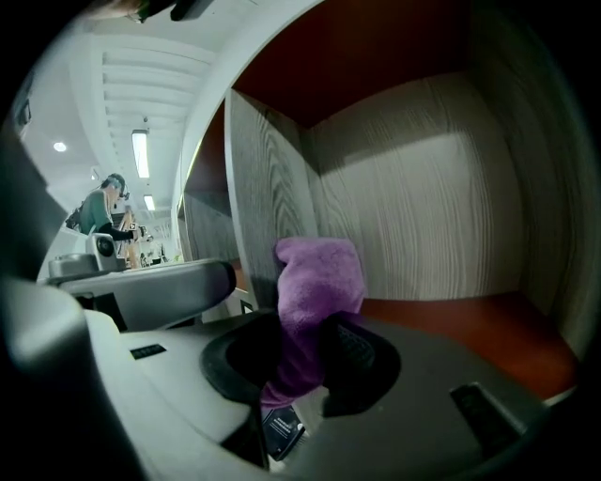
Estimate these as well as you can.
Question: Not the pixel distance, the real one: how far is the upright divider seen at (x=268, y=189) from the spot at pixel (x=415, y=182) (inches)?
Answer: 6.2 inches

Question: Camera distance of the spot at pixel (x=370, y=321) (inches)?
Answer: 2.5 inches

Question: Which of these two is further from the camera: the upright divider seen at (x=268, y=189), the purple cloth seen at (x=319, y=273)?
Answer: The upright divider

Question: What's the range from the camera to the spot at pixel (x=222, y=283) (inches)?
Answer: 2.9 inches

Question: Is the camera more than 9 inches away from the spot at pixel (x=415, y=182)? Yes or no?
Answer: No

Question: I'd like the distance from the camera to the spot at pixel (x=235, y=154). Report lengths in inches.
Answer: 4.0 inches

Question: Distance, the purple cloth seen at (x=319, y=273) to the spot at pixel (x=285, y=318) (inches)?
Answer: 1.3 inches

